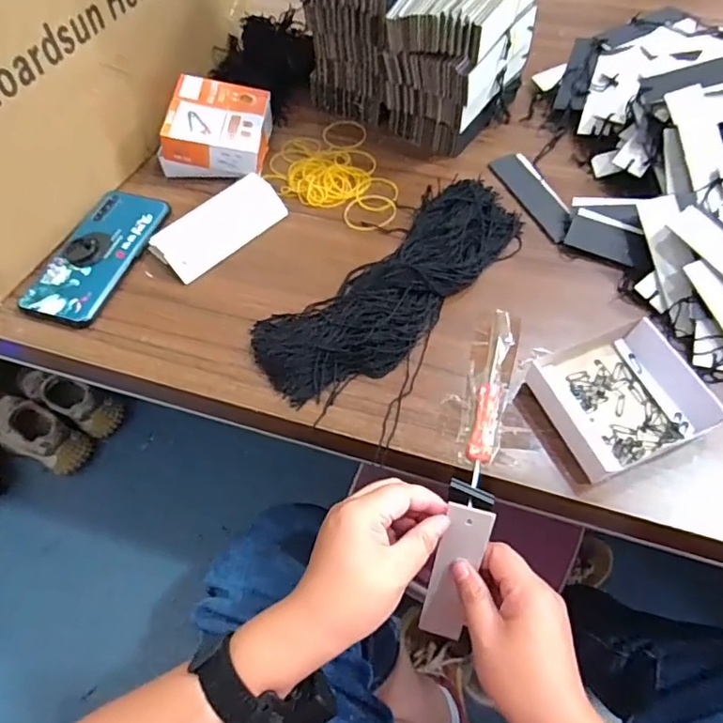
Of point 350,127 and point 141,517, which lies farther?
point 141,517

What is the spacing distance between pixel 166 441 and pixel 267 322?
81.3 cm

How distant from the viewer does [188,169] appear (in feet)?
1.84

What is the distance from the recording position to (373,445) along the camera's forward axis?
1.336 feet

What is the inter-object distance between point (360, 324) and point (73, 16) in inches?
14.05

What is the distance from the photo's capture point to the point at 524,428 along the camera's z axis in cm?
40.8

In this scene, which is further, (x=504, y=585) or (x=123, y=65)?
(x=123, y=65)

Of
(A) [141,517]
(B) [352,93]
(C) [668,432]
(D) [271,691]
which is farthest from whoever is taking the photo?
(A) [141,517]

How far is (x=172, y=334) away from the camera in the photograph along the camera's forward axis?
0.47 meters

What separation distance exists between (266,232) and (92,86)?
0.20 metres

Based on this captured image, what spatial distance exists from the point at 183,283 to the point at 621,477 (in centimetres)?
40.1

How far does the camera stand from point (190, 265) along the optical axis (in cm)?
49.9

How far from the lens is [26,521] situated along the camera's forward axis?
44.89 inches

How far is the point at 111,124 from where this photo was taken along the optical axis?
0.53m

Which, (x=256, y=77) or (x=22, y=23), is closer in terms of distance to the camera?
(x=22, y=23)

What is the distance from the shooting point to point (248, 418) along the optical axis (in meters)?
0.43

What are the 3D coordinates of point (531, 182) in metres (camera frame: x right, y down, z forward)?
(0.176, -0.184, 0.551)

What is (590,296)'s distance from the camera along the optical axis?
0.48 m

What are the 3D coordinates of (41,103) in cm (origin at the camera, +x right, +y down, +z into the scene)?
(-27.3, -22.0, 45.6)

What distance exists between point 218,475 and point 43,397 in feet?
1.45

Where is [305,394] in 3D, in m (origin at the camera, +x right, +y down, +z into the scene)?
(-0.044, 0.027, 0.425)

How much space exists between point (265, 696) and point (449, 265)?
35.1 cm

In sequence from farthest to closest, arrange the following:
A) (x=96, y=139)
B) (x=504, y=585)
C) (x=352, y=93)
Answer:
(x=352, y=93), (x=96, y=139), (x=504, y=585)
